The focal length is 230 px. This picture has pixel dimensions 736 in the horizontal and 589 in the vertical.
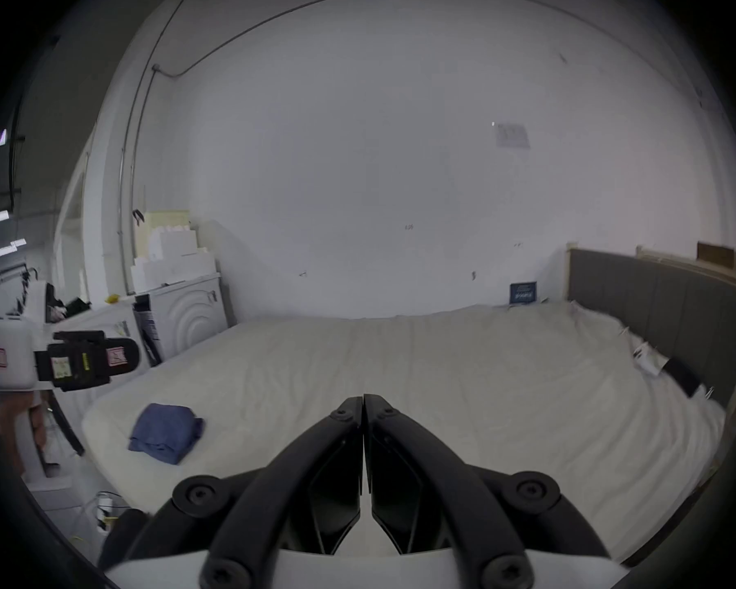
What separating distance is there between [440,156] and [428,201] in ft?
0.891

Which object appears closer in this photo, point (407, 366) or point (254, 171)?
point (407, 366)

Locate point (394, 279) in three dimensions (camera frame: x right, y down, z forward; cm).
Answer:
(14.9, -8.4, 128.0)

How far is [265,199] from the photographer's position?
1.311 metres

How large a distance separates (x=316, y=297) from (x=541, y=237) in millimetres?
1392

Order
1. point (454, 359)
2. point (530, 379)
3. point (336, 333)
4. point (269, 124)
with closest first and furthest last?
point (530, 379) → point (454, 359) → point (336, 333) → point (269, 124)

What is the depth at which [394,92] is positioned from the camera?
40.17 inches

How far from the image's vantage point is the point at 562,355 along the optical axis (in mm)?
560

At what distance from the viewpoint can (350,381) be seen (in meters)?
0.652

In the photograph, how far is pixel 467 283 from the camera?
1.214 metres

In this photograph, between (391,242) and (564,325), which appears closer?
(564,325)

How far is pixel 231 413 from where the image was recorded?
0.504m

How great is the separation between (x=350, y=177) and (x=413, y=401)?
1.155 m

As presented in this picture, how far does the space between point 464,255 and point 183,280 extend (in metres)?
1.632

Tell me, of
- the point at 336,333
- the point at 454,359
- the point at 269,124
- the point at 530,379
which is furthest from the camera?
the point at 269,124

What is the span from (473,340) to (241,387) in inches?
32.36

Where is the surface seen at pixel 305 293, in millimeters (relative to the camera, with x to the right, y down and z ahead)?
(-387, -5, 1396)

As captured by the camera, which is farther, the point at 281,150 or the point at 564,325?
the point at 281,150

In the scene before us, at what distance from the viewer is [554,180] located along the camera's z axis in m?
0.972

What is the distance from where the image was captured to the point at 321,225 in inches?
50.69

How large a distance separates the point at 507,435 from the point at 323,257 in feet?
3.988

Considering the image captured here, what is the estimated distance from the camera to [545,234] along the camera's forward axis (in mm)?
1063

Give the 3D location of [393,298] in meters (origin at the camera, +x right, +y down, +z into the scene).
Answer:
(0.145, 0.025, 1.304)
